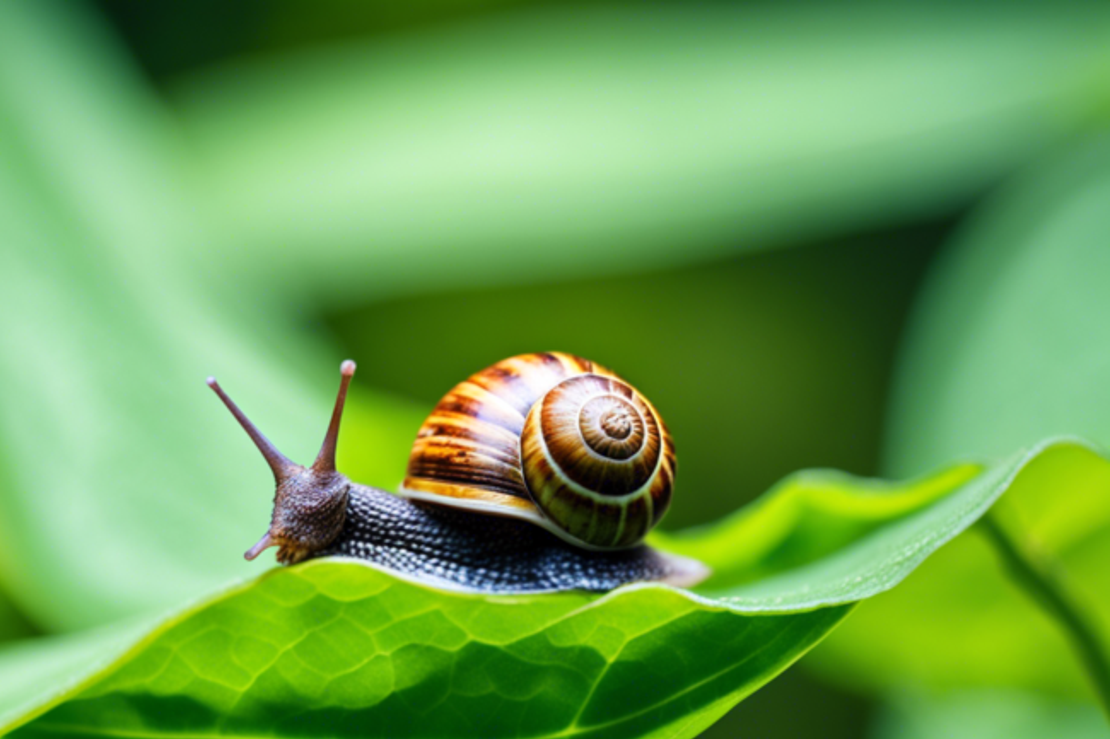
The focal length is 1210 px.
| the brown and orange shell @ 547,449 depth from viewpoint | 4 in. |
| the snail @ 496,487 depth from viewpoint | 4 in. |
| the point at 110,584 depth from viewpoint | 5 in. |
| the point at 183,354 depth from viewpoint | 6 in. |
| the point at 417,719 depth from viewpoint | 3 in. |
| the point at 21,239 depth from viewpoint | 6 in. |
